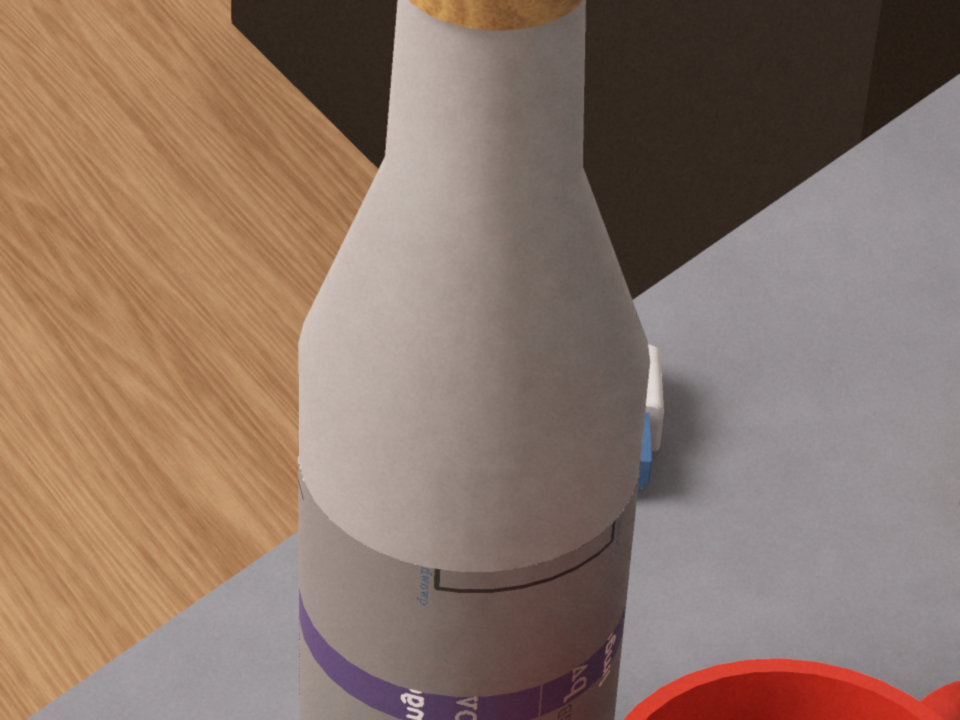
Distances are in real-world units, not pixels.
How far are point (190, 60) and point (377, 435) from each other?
1.750m

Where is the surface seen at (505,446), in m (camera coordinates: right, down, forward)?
(0.004, 0.014, 0.469)

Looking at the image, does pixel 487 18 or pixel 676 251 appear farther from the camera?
pixel 676 251

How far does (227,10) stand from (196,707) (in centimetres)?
167.4

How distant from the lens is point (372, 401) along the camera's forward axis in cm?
47.2

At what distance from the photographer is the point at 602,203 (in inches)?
72.18

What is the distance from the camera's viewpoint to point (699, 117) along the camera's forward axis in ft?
5.582

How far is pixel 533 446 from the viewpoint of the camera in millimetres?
471

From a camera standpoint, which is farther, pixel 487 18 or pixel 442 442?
pixel 442 442

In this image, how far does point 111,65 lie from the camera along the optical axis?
7.169ft

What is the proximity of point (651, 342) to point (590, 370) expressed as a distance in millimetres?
239

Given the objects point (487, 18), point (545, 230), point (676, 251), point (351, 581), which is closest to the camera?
point (487, 18)

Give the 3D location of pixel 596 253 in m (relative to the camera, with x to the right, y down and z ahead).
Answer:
(0.019, -0.017, 0.470)

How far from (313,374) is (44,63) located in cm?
174.2

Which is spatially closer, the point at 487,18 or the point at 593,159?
the point at 487,18

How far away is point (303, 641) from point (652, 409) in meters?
0.165

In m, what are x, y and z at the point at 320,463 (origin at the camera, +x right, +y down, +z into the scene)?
(-0.027, 0.017, 0.489)

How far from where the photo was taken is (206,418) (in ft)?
6.199

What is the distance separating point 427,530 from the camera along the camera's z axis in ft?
1.576

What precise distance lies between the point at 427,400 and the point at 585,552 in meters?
0.045

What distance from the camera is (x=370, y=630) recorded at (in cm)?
50.1

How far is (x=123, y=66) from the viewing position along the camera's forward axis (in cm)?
218.5

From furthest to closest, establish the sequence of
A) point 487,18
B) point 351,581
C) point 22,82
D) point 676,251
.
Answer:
1. point 22,82
2. point 676,251
3. point 351,581
4. point 487,18
